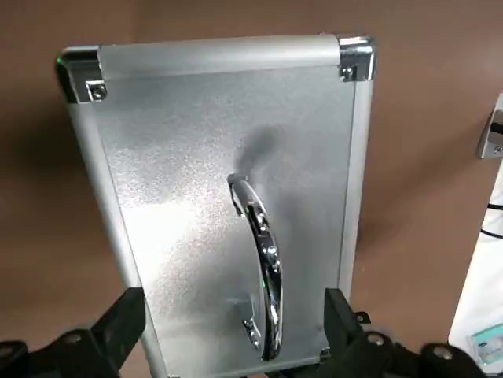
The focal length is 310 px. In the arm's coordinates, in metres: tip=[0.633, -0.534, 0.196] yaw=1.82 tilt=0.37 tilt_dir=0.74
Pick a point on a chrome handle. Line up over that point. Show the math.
Chrome handle: at (262, 260)
Where the gripper would land: (230, 252)
Offset right in the image: about 0.012 m
Offset up in the image: about 0.025 m (as if seen from straight overhead; perspective puts the point's pixel below the landing spot)
Image right, in the arm's axes = (cos(yaw), sin(yaw)) = (cos(1.82), sin(1.82)) = (-0.247, 0.969)
Image up, in the arm's axes = (-sin(yaw), cos(yaw)) = (-0.969, -0.247)
Move = offset right * image right + offset up * image up = 0.012 * (-0.247, 0.969) + 0.025 * (-0.969, -0.247) = (-0.027, 0.005) m
Goal = tip + move = (0.633, -0.534) + (-0.027, 0.005) = (0.606, -0.529) m
Length of the move = sqrt((-0.027)^2 + 0.005^2) = 0.027 m
Lined up before moving (within 0.02 m)? 0.027 >= 0.02, so no
